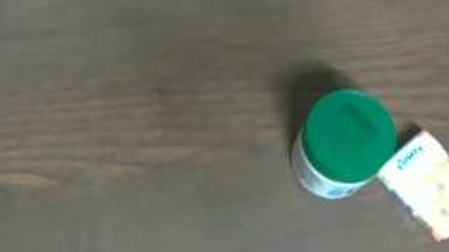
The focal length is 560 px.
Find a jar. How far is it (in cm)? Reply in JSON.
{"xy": [343, 148], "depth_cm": 40.6}
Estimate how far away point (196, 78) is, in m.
0.52
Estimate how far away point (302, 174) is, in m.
0.45
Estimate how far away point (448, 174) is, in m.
0.45
